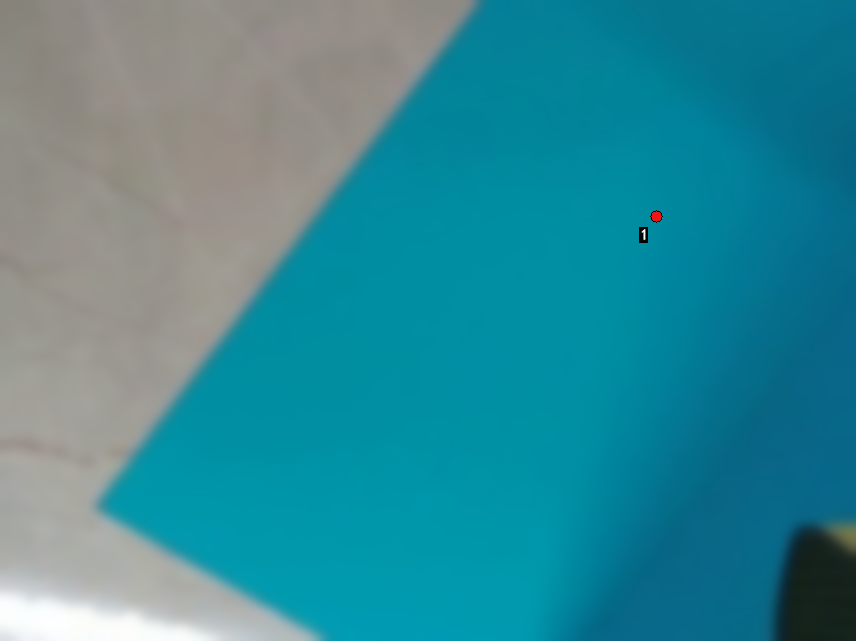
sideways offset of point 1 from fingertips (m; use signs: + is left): -0.05
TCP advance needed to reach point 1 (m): 0.10
